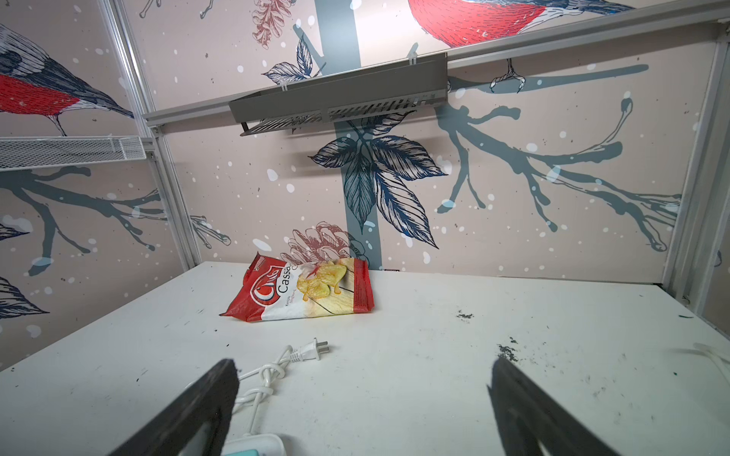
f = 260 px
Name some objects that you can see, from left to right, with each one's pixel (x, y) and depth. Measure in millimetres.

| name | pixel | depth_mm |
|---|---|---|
| red chip bag | [272, 288] | 516 |
| gray metal tray | [399, 85] | 397 |

